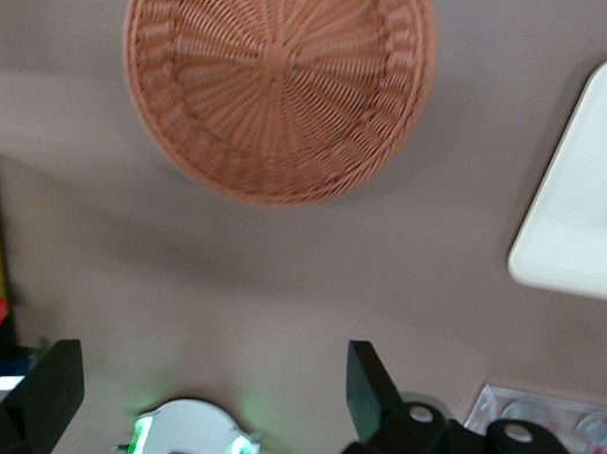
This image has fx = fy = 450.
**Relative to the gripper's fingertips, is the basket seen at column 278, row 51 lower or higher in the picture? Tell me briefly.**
In the picture, the basket seen at column 278, row 51 appears higher than the gripper's fingertips.

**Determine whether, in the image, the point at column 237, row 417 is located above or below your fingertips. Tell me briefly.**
The point at column 237, row 417 appears below the fingertips in the image.

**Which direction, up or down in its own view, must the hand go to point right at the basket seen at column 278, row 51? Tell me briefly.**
Direction: up.

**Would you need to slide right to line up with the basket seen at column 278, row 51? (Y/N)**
Y.

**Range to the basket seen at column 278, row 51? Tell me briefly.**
About 458 mm.

